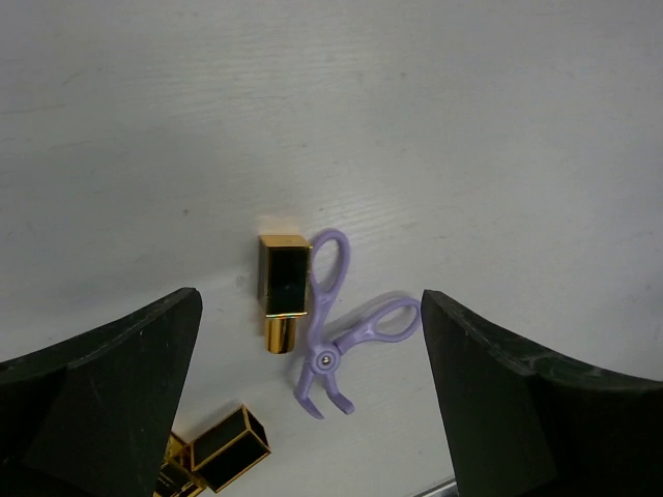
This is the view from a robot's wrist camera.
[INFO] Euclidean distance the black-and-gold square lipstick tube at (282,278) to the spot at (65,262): 10.0 centimetres
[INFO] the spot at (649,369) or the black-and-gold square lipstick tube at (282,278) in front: The black-and-gold square lipstick tube at (282,278)
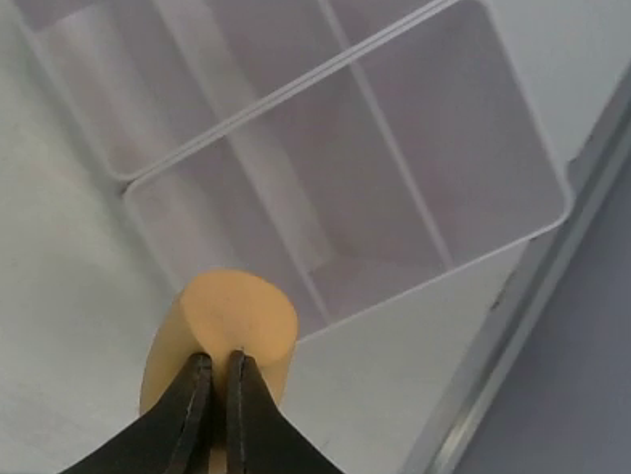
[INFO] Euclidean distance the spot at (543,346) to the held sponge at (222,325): 34.9 centimetres
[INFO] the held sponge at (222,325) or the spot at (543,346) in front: The held sponge at (222,325)
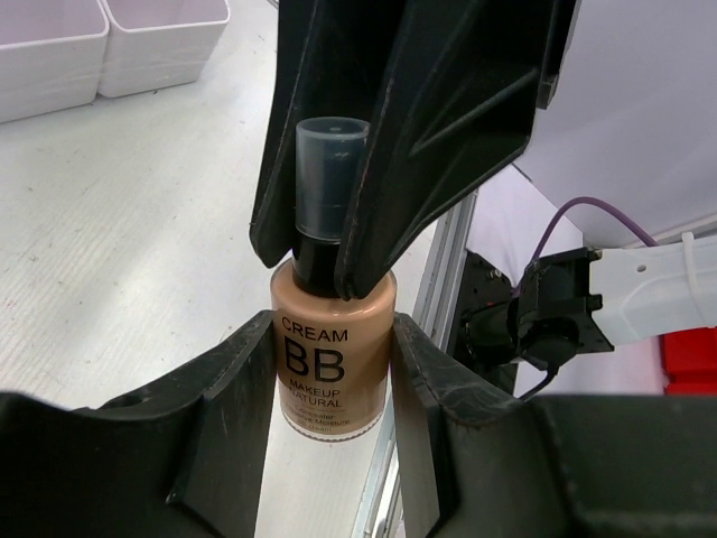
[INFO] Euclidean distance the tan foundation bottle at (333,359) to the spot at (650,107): 56.9 centimetres
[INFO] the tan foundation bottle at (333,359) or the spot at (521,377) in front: The tan foundation bottle at (333,359)
